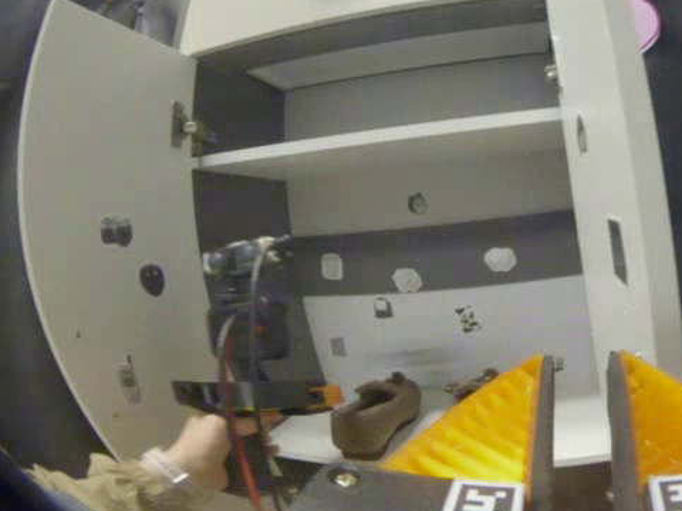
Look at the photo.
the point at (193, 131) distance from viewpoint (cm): 58.7
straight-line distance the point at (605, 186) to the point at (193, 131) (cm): 52.5
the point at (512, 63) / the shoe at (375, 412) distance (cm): 64.0
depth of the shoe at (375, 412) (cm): 60.2
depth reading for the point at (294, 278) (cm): 85.6
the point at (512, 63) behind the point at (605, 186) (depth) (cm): 41.4
